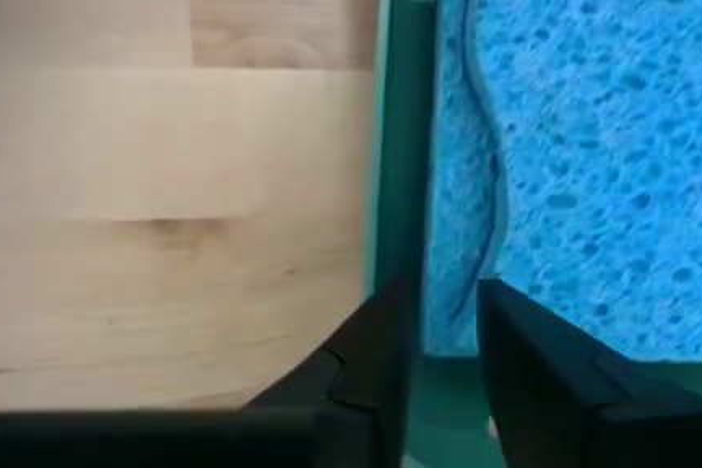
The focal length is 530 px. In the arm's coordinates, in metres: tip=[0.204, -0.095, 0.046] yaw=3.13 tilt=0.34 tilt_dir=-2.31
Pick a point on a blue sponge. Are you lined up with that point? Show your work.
Blue sponge: pixel (610, 138)
Where the gripper would land: (433, 284)
Error right in the image ≈ 0.039 m
Error up in the image ≈ 0.033 m
Image right, in the arm's axes = (cos(yaw), sin(yaw)) = (cos(3.13), sin(3.13)) = (-1.000, 0.012)
Image up, in the arm's axes = (-sin(yaw), cos(yaw)) = (-0.012, -1.000)
Move = error right · image right + error up · image up = 0.039 · (-1.000, 0.012) + 0.033 · (-0.012, -1.000) = (-0.039, -0.033) m
Target = tip + move = (0.204, -0.095) + (-0.039, -0.033) = (0.165, -0.128) m
Length of the move = √((-0.039)² + (-0.033)²) = 0.051 m
Lined up (within 0.02 m)? 0.051 ≥ 0.02, so no
